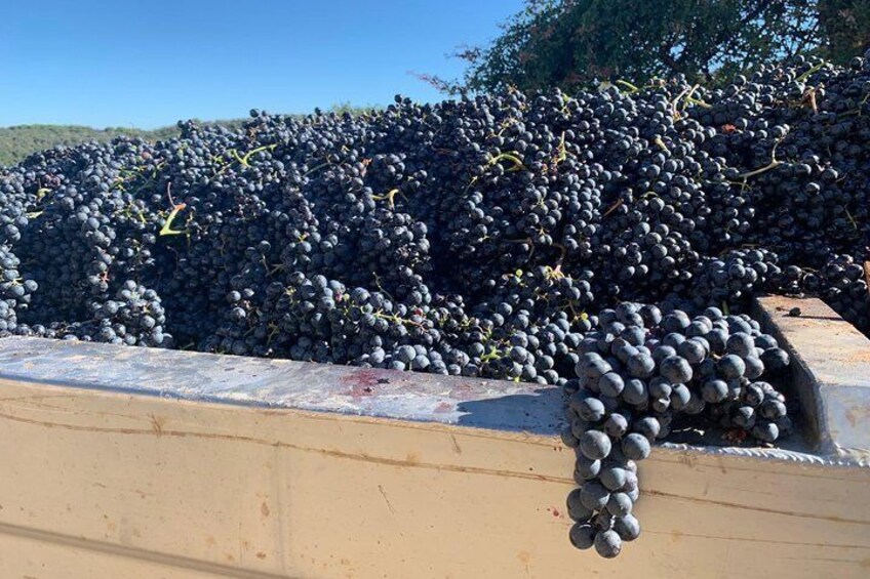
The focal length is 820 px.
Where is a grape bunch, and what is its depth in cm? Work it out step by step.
Location: (659, 401)
Edges: (568, 495), (751, 319)
Size in pixels = √((751 - 568)² + (495 - 319)²) = 254 px
True size ≈ 12.8 cm
Depth = focal length × true size / size in pixels = 820 × 12.8 / 254 = 41.3 cm
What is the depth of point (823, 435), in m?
0.41
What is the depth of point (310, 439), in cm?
47.8
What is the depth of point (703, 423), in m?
0.44
